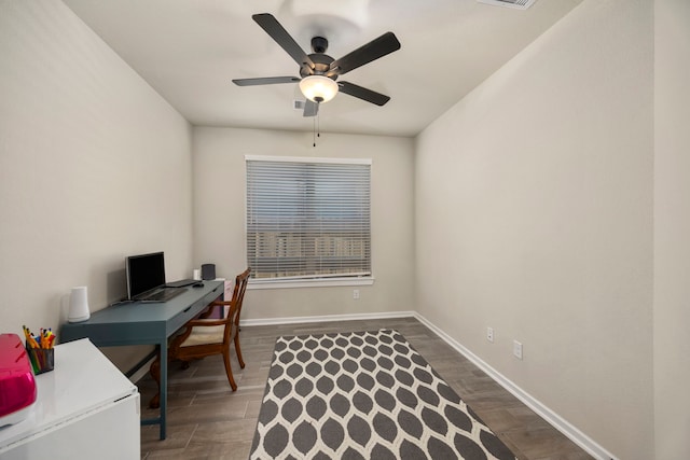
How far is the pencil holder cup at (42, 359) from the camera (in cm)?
116.7
